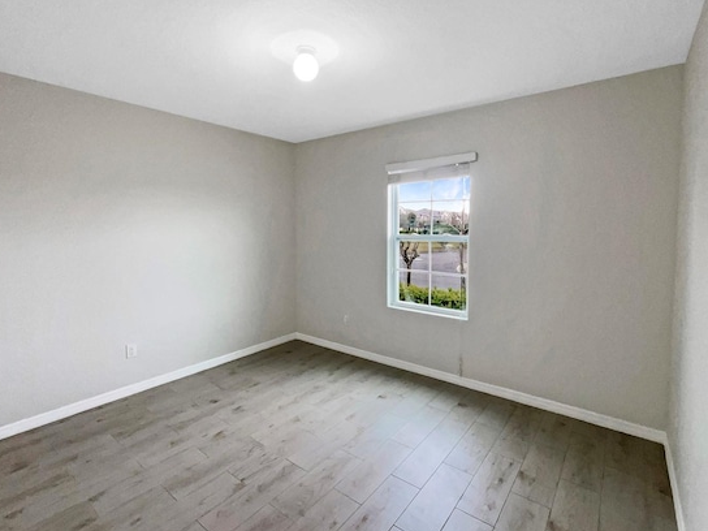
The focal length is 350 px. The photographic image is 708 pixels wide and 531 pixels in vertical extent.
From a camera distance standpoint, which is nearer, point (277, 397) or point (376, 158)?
point (277, 397)

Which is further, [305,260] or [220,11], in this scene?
[305,260]

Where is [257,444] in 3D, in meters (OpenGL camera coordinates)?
(-0.67, -1.25, -2.40)

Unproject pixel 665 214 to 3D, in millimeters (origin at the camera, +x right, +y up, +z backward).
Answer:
(2042, 332, -2310)

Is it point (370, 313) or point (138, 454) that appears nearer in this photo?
point (138, 454)

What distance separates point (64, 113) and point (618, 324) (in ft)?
14.4

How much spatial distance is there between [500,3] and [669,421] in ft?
8.82

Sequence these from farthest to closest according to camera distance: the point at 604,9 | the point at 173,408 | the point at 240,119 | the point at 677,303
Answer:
the point at 240,119, the point at 173,408, the point at 677,303, the point at 604,9

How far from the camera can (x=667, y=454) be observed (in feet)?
7.21

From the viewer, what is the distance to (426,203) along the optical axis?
359 centimetres

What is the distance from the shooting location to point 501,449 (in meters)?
2.32

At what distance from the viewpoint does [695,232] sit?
172cm

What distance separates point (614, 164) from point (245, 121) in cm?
323

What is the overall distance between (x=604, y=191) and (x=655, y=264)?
0.59 metres

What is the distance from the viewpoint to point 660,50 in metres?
2.12

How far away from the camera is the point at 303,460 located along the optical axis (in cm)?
223

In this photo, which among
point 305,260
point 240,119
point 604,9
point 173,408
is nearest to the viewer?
point 604,9

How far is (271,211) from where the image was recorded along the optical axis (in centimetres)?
433

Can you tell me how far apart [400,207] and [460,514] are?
9.16ft

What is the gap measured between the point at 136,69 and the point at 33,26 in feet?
1.83

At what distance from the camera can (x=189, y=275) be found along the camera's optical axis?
11.6 ft

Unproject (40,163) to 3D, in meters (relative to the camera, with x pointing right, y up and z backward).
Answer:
(-2.31, 0.75, -2.63)

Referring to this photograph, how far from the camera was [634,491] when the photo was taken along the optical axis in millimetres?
1913
